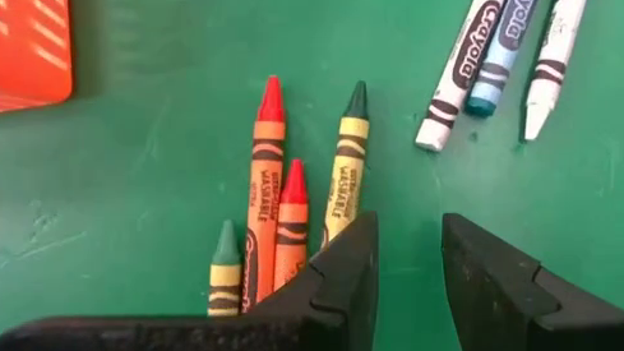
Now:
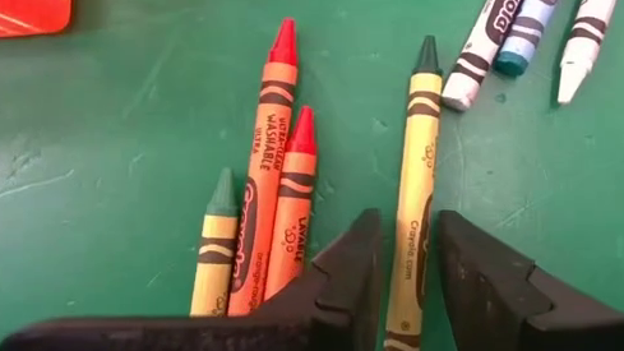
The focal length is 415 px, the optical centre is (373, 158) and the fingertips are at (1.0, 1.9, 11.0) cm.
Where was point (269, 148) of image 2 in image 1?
[265, 201]
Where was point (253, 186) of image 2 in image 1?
[252, 237]
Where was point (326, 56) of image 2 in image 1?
[311, 109]
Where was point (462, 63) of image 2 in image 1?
[432, 109]
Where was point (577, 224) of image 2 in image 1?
[548, 249]
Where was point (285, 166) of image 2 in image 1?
[280, 216]
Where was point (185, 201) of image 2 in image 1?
[192, 251]
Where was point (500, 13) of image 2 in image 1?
[465, 60]
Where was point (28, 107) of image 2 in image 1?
[39, 173]
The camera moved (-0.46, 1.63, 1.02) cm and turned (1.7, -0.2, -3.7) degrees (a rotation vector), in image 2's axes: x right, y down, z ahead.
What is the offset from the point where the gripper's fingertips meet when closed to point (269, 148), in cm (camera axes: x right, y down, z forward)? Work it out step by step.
In image 1: (265, 201)
Lens distortion: small
With the camera's turn undone = (265, 201) rotated by (-1.7, 0.2, 3.7) degrees = (263, 206)
Parallax in y = 206 - 148 = 58 px
Pixels from centre = 206 - 158 = 48 px
Depth = (focal length * move down - pixels from centre * move ahead) / parallax = (415 * 1.63 - 48 * 1.02) / 58 = (676.45 - 48.96) / 58 = 627.49 / 58 = 10.8 cm
Right of the camera = (x - centre x) * depth / focal length = (269 - 373) * 10.8 / 415 = -2.7 cm
Down from the camera = (y - centre y) * depth / focal length = (148 - 158) * 10.8 / 415 = -0.3 cm
From the fingertips = (right, down, depth) - fingertips = (-2.7, -0.3, 10.8) - (1.0, 1.9, 11.0) = (-3.7, -2.2, -0.2) cm
Is that point where the fingertips would close? no
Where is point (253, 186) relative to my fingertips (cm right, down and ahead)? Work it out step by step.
In image 1: (252, 237)
Lens distortion: small
With the camera's turn undone = (252, 237) rotated by (-1.7, 0.2, 3.7) degrees = (248, 242)
Parallax in y = 242 - 186 = 56 px
Pixels from centre = 242 - 158 = 84 px
Depth = (focal length * move down - pixels from centre * move ahead) / parallax = (415 * 1.63 - 84 * 1.02) / 56 = (676.45 - 85.68) / 56 = 590.77 / 56 = 10.5 cm
Right of the camera = (x - centre x) * depth / focal length = (253 - 373) * 10.5 / 415 = -3.0 cm
Down from the camera = (y - centre y) * depth / focal length = (186 - 158) * 10.5 / 415 = 0.7 cm
From the fingertips = (right, down, depth) - fingertips = (-3.0, 0.7, 10.5) - (1.0, 1.9, 11.0) = (-4.0, -1.2, -0.5) cm
Is that point where the fingertips would close? maybe
